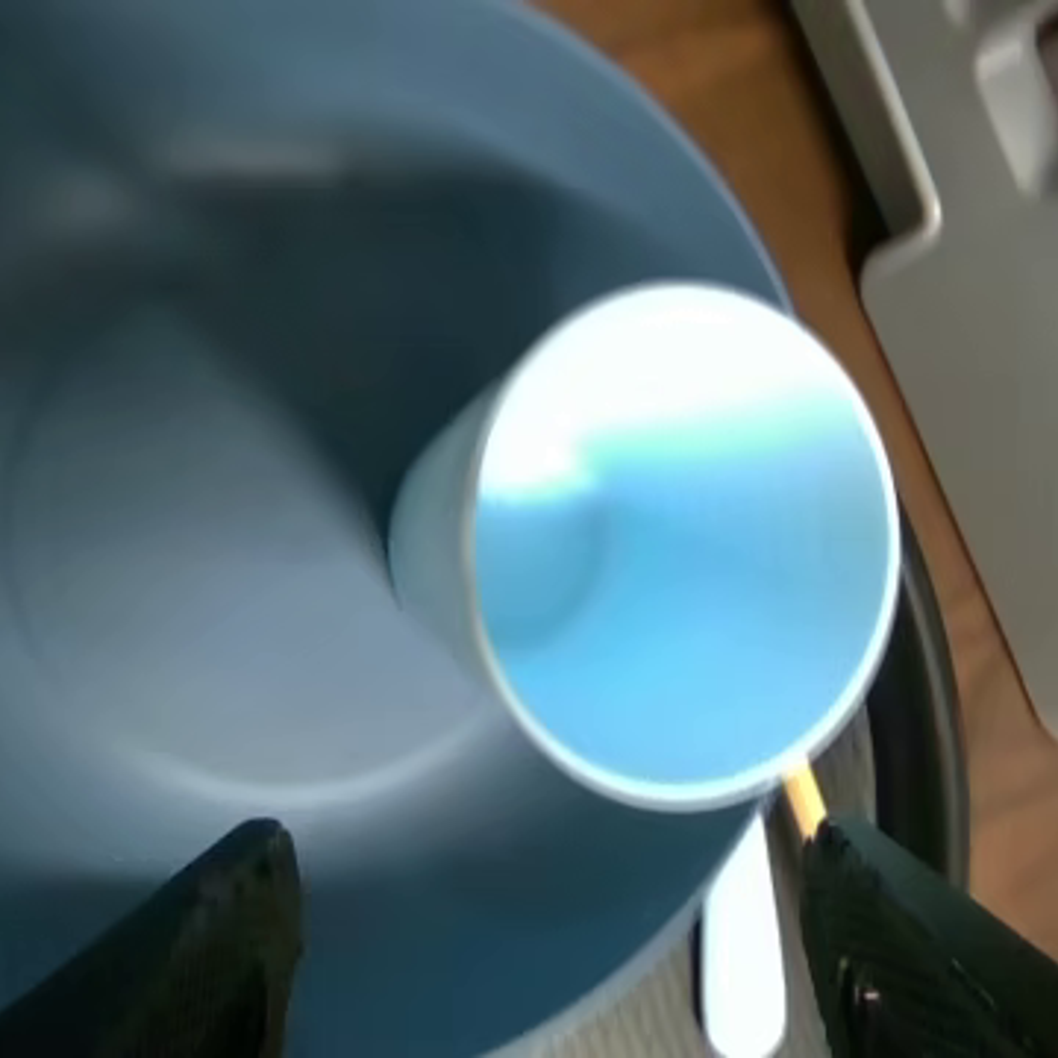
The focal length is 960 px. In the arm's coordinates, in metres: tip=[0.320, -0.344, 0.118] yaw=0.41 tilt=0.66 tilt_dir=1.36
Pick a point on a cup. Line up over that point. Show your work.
Cup: pixel (648, 512)
Where the gripper would land: (317, 720)
Offset right in the image ≈ 0.066 m
Offset up in the image ≈ 0.046 m
Image right, in the arm's axes = (cos(yaw), sin(yaw)) = (cos(0.41), sin(0.41)) = (0.917, 0.399)
Image up, in the arm's axes = (-sin(yaw), cos(yaw)) = (-0.399, 0.917)
Move = offset right × image right + offset up × image up = 0.066 × (0.917, 0.399) + 0.046 × (-0.399, 0.917) = (0.042, 0.069) m
Target = tip + move = (0.320, -0.344) + (0.042, 0.069) = (0.362, -0.275) m
Length of the move = √(0.042² + 0.069²) = 0.081 m
Already lined up (within 0.02 m)? 0.081 ≥ 0.02, so no
